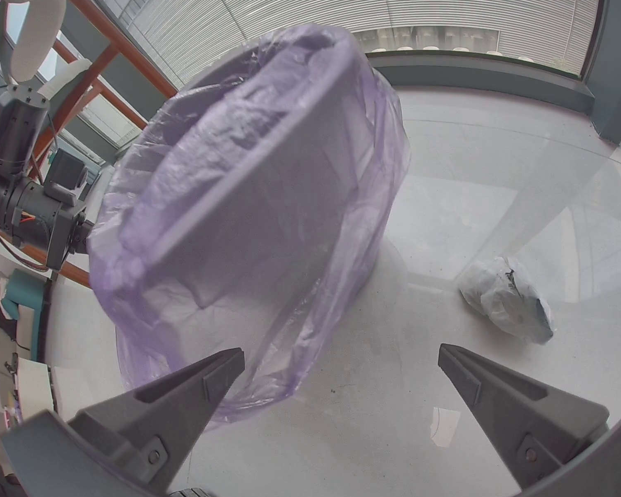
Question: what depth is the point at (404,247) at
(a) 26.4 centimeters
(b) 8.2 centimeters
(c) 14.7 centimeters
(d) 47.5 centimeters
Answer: (a) 26.4 centimeters

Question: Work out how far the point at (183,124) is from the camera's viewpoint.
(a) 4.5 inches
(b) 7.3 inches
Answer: (b) 7.3 inches

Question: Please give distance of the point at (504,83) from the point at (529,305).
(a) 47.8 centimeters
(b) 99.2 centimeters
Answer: (a) 47.8 centimeters

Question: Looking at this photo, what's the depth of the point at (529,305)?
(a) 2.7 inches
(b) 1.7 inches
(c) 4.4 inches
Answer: (c) 4.4 inches

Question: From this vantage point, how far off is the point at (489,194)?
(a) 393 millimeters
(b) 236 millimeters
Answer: (b) 236 millimeters

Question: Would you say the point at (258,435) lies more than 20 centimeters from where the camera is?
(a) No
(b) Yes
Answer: (b) Yes

